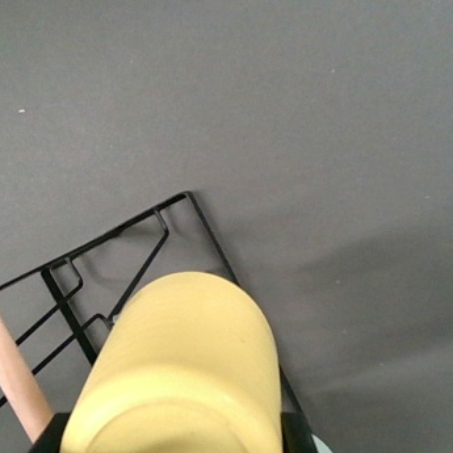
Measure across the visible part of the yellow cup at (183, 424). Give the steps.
Actual size ≈ 5.5 cm
Edge pixels: (67, 424), (281, 424)
Size in the image = 281 − 67 = 214 px
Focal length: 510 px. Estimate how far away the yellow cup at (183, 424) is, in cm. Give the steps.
Distance from the camera = focal length × actual size / size in the image = 510 × 5.5 / 214 = 13.1 cm
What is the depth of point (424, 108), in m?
0.32
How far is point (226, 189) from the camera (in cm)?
35.6
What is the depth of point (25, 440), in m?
0.43
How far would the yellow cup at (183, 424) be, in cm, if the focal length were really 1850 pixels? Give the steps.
Distance from the camera = focal length × actual size / size in the image = 1850 × 5.5 / 214 = 47.5 cm
